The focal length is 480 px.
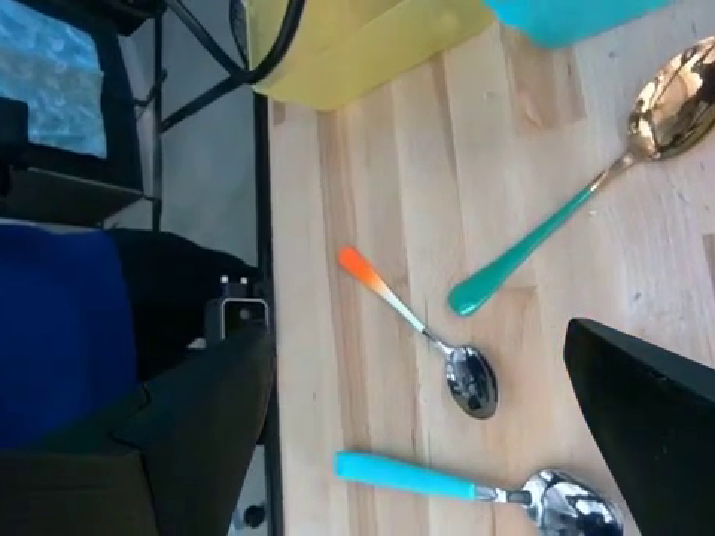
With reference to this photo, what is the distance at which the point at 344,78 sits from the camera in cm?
36.5

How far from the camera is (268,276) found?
0.44 metres

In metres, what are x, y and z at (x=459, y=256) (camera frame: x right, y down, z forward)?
(0.068, -0.007, 0.320)

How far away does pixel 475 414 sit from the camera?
10.98 inches

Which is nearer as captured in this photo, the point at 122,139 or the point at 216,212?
the point at 216,212

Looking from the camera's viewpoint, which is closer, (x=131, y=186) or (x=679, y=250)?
(x=679, y=250)

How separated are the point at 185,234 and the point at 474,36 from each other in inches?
78.10

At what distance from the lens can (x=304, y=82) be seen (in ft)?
1.19

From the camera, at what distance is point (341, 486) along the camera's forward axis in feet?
1.19

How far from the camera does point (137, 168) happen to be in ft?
7.65

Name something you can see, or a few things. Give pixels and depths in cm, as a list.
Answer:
- gold spoon (611,164): 26.4 cm
- light blue handle (462,484): 29.1 cm
- orange handle (364,271): 36.8 cm

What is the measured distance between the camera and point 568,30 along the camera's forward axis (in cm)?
27.0

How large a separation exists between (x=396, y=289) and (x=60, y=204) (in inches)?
90.65

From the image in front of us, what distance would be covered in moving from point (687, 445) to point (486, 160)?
267 millimetres

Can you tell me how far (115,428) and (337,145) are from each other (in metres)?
0.36

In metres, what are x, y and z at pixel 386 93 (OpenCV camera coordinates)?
(0.023, -0.136, 0.376)

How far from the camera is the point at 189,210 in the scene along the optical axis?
6.997ft

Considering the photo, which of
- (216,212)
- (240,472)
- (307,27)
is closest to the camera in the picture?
(240,472)
